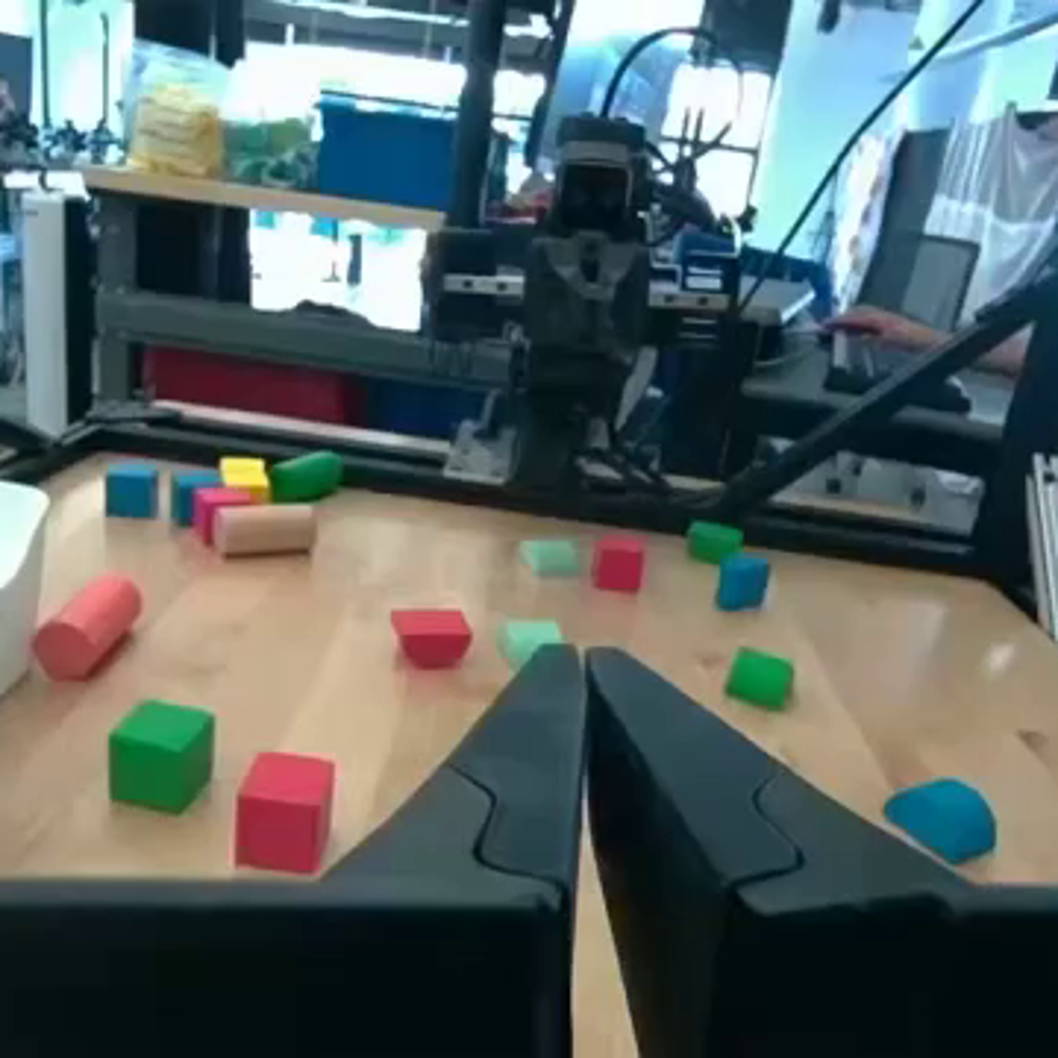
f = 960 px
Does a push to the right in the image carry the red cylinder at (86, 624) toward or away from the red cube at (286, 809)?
toward
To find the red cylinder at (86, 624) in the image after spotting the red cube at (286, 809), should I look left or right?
left
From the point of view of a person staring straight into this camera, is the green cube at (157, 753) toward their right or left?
right
